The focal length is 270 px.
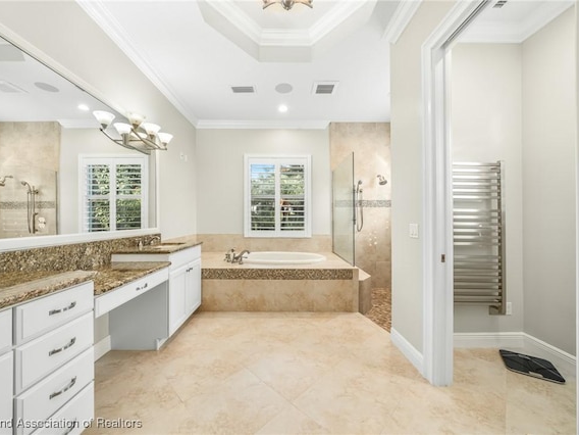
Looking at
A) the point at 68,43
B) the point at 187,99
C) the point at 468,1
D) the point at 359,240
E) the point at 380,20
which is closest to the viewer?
the point at 468,1

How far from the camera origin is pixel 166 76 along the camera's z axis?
3110 millimetres

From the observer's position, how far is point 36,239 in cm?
163

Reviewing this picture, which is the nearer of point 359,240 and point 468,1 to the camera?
point 468,1

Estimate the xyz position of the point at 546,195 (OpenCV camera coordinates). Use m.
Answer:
(2.15, -0.18, 2.30)

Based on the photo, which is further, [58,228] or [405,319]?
[405,319]

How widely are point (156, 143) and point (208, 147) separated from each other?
72.2 inches

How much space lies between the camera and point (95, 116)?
6.92ft

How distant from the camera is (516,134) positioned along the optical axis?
2.49m

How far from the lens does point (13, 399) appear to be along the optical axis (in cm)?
99

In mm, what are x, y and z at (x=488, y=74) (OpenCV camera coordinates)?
(1818, -1312, 2493)

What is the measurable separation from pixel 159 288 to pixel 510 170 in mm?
3363

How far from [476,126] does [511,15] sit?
91cm

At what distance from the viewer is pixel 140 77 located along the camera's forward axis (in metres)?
2.80

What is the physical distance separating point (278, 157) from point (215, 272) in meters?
2.41

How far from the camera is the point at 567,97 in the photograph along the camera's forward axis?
216cm

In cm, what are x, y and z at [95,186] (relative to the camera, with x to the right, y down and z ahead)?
(-159, -25, 212)

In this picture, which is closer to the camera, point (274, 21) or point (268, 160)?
point (274, 21)

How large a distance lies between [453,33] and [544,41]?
4.10 ft

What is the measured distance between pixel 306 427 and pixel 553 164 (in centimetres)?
273

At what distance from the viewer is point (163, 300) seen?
2.35 metres

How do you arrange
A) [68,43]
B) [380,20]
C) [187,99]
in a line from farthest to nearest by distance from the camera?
[187,99] → [380,20] → [68,43]

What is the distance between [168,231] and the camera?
3581mm
